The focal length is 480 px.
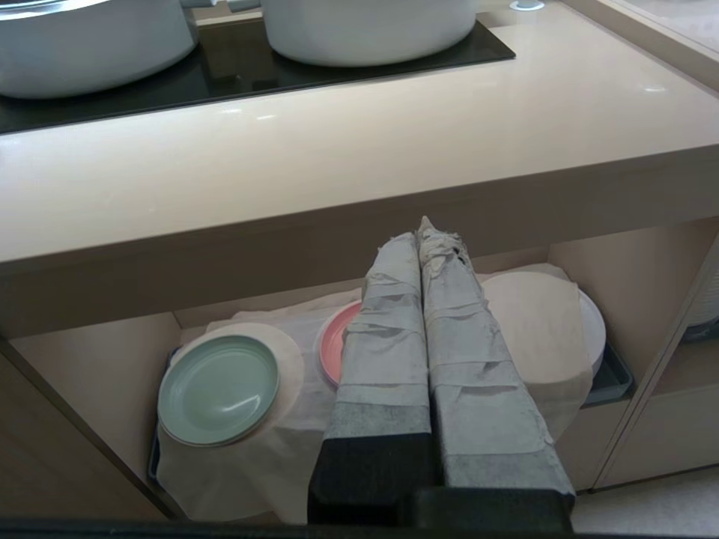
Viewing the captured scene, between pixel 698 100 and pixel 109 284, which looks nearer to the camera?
pixel 109 284

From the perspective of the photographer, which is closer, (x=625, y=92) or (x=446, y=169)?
(x=446, y=169)

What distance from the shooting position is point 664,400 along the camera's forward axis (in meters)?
0.782

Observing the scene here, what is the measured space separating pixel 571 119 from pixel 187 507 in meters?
0.770

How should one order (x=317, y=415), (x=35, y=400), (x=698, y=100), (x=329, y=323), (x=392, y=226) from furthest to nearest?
1. (x=329, y=323)
2. (x=317, y=415)
3. (x=35, y=400)
4. (x=698, y=100)
5. (x=392, y=226)

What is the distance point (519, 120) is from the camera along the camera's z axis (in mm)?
489

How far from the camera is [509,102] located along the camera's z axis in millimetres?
524

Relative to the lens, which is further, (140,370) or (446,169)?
(140,370)

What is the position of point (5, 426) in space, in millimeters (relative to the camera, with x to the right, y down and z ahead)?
(-395, 175, 548)

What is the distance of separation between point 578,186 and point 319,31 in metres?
0.374

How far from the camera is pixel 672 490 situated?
1.019m

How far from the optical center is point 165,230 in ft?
1.360

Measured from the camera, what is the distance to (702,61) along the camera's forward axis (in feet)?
1.663

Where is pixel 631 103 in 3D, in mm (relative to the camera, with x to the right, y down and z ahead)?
(289, -176, 495)

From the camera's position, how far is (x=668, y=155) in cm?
42.5

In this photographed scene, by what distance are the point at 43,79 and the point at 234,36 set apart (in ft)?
0.945

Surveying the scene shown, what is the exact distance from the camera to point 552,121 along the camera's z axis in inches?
19.00

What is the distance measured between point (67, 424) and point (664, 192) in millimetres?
699

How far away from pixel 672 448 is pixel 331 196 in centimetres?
91.7

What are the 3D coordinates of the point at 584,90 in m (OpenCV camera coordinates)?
(0.253, -0.202, 0.527)

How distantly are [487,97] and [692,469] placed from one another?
102.1cm

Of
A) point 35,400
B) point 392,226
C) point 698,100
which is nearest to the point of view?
point 392,226

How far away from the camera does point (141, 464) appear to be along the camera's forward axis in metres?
0.707
